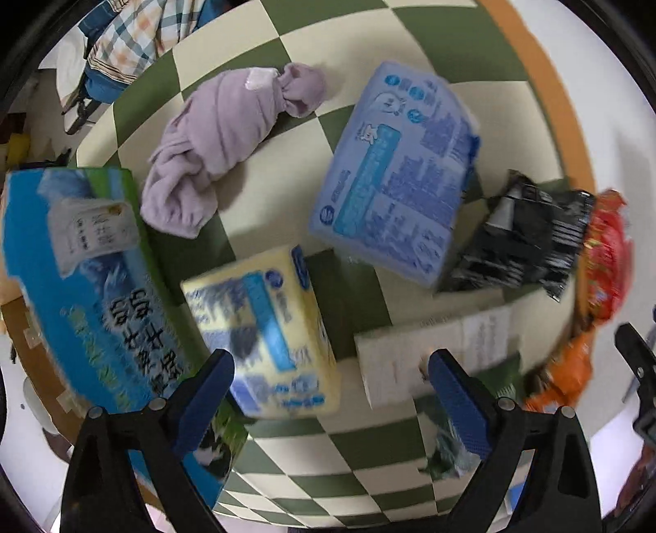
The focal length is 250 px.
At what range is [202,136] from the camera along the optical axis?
104 mm

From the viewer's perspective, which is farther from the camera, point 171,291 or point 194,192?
point 171,291

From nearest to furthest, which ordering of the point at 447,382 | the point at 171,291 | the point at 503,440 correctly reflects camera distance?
the point at 503,440 < the point at 447,382 < the point at 171,291

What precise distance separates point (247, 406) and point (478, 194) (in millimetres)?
184

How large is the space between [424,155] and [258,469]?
319 mm

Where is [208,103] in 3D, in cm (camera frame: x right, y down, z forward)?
(-6.5, -9.3, 9.8)

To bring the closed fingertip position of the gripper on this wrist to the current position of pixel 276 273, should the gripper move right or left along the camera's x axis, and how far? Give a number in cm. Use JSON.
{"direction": "left", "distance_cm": 2.4}

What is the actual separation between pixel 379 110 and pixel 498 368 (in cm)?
17.3

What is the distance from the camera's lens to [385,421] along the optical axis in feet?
0.564

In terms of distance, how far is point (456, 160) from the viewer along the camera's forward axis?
102 mm

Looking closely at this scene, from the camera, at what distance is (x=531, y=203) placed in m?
0.102

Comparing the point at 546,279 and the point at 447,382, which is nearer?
the point at 447,382

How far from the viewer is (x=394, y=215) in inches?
4.33

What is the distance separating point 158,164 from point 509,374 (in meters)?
0.263

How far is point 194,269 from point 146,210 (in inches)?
2.08

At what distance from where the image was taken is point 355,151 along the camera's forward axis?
4.08 inches

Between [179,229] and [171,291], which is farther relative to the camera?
[171,291]

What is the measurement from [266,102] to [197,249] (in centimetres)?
10.1

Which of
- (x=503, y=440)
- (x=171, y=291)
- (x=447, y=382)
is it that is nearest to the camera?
(x=503, y=440)

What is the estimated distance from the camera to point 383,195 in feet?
0.354

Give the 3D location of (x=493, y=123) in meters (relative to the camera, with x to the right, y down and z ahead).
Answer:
(0.090, -0.087, 0.098)

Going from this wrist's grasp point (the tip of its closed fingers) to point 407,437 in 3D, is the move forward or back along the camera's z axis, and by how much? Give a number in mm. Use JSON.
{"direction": "forward", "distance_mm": 46}

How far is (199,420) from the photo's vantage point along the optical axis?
0.072m

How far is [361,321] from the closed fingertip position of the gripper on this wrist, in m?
0.028

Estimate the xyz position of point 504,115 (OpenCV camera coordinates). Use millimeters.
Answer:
(100, -94, 95)

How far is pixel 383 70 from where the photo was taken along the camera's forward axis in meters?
0.090

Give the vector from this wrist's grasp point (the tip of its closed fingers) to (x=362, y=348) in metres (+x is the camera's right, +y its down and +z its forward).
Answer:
(0.018, 0.005, 0.008)
